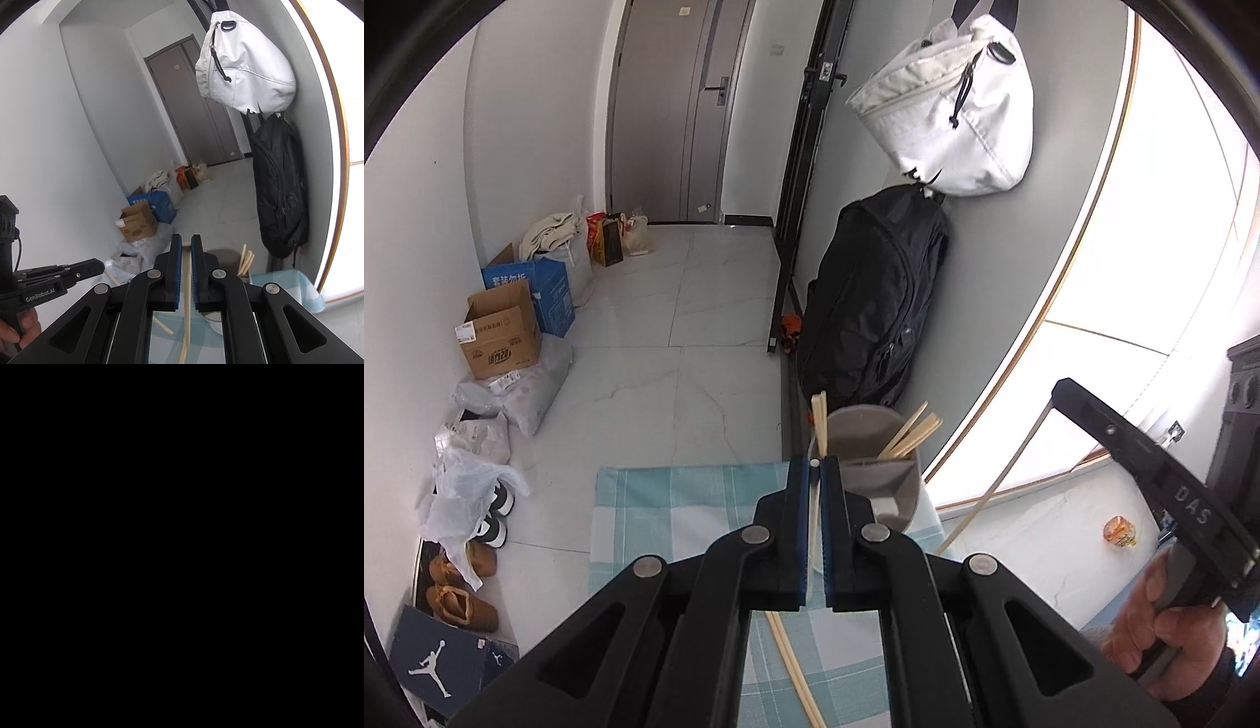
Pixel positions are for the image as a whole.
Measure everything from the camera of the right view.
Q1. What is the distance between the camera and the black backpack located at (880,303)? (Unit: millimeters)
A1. ~485 mm

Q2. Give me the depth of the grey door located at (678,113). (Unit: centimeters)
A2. ~159.6 cm

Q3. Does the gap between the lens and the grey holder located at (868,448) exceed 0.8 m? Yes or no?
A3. no

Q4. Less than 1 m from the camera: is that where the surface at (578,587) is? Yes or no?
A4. yes

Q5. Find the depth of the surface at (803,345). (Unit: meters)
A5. ~0.744 m

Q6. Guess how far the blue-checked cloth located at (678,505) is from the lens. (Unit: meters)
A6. ~0.383 m

